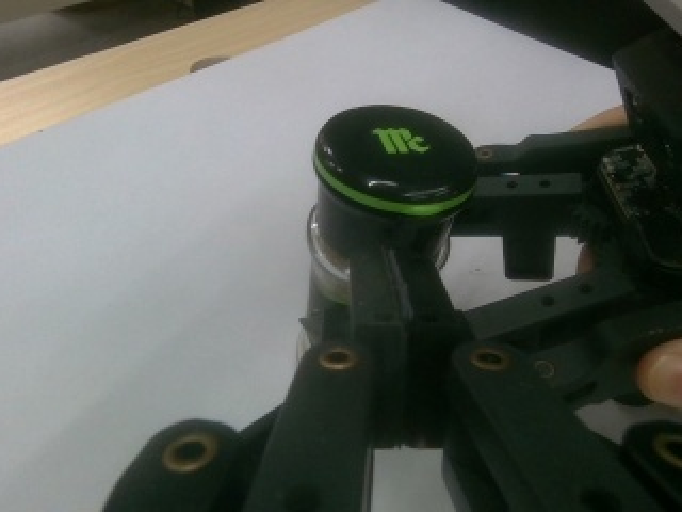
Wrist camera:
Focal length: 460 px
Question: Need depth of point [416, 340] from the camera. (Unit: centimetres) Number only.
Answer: 7.9

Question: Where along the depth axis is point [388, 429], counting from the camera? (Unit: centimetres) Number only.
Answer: 8.0

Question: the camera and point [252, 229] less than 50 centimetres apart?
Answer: yes

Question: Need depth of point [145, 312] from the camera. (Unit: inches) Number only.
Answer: 7.7

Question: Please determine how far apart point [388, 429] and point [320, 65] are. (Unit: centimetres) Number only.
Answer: 33.2

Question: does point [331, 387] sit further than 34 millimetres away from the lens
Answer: yes

